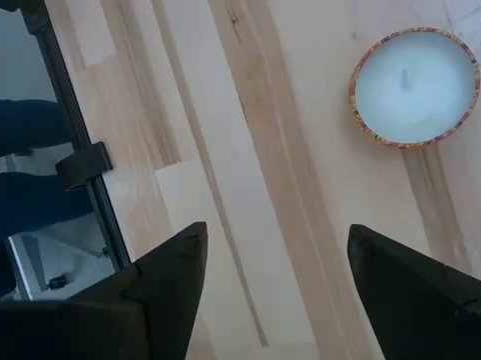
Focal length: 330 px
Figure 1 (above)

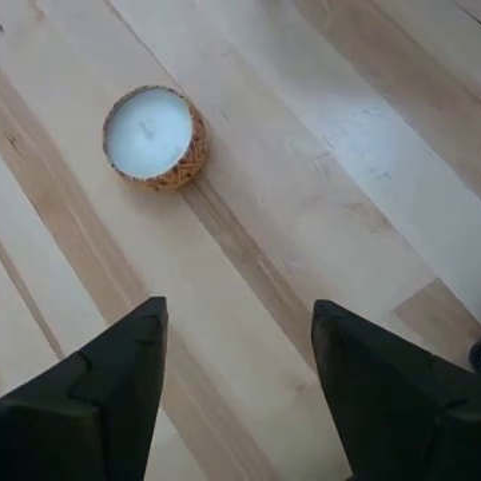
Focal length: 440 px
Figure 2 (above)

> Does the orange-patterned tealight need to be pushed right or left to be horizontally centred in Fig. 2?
right
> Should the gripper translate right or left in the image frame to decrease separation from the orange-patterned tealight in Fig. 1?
right
